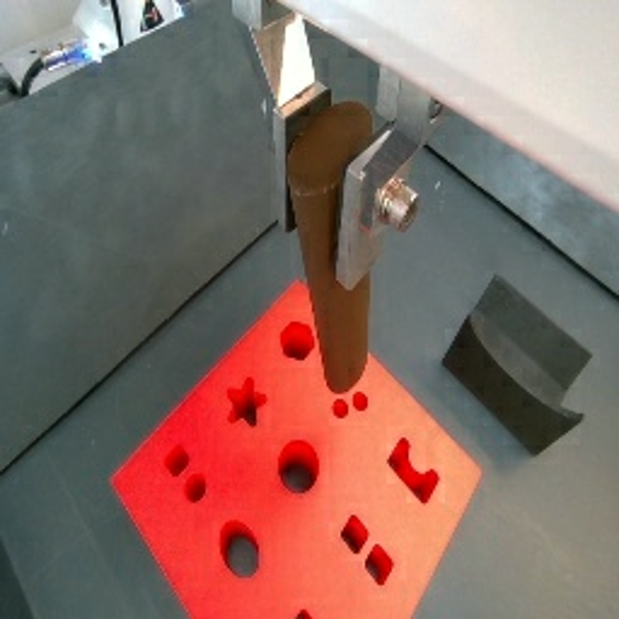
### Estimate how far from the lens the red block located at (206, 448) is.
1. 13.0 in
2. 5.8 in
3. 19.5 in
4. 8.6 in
1. 13.0 in

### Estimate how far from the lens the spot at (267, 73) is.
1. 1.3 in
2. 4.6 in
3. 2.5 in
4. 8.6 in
2. 4.6 in

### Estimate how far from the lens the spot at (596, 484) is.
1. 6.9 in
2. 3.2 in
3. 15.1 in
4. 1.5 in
3. 15.1 in

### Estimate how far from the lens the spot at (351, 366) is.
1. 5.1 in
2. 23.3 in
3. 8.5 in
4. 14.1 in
3. 8.5 in

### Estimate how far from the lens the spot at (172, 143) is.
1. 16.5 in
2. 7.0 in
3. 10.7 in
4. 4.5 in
1. 16.5 in

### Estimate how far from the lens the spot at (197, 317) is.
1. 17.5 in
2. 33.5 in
1. 17.5 in

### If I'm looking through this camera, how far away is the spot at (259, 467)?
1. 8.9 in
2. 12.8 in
2. 12.8 in

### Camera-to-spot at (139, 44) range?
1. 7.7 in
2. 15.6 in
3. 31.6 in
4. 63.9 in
2. 15.6 in

